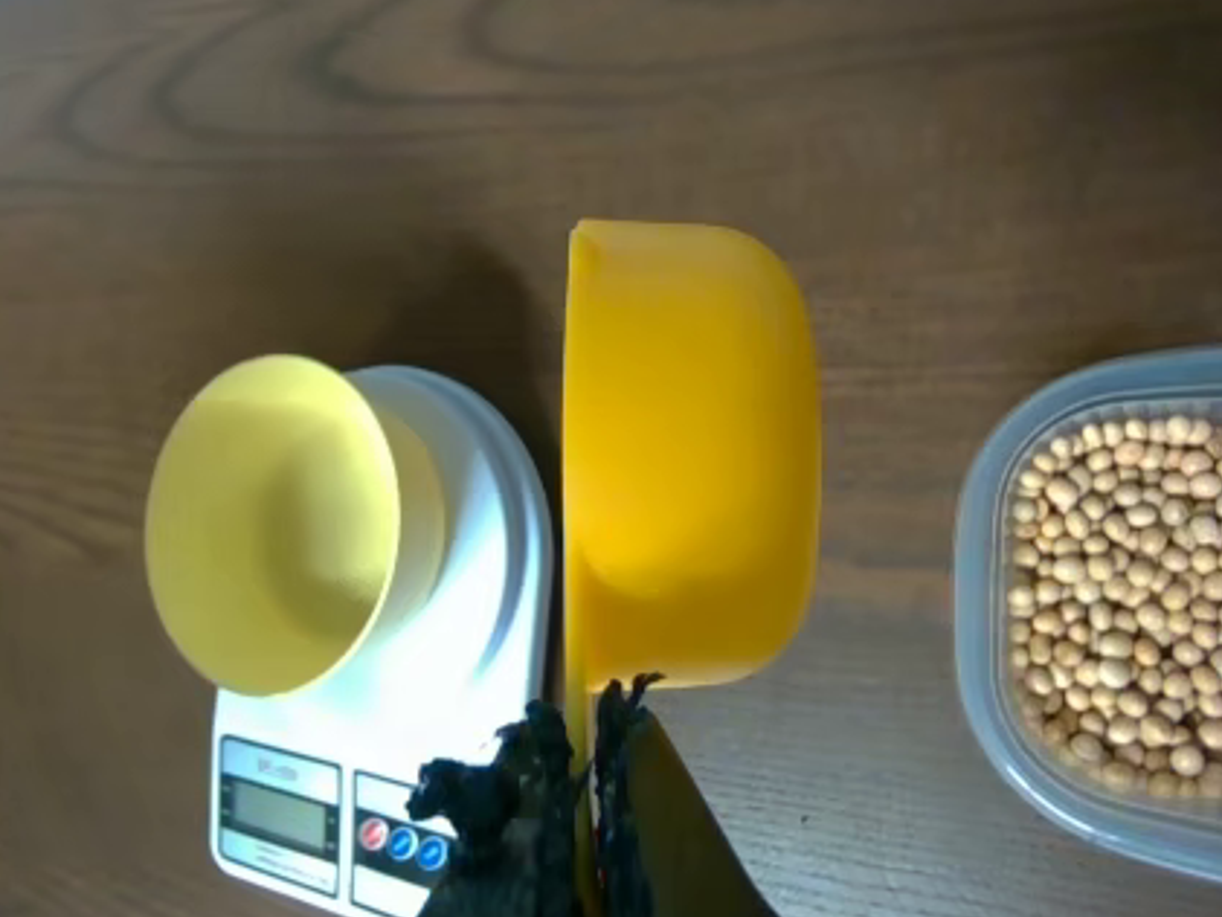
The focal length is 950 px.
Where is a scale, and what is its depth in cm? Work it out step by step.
Pixel: (323, 747)
Edge pixels: (295, 898), (495, 413)
Span in pixels = √((495 - 295)² + (898 - 413)²) = 525 px
True span ≈ 21.8 cm
Depth = focal length × true span / span in pixels = 950 × 21.8 / 525 = 39.4 cm
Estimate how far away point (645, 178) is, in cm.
36.9
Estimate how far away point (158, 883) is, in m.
0.443
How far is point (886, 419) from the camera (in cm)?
31.8
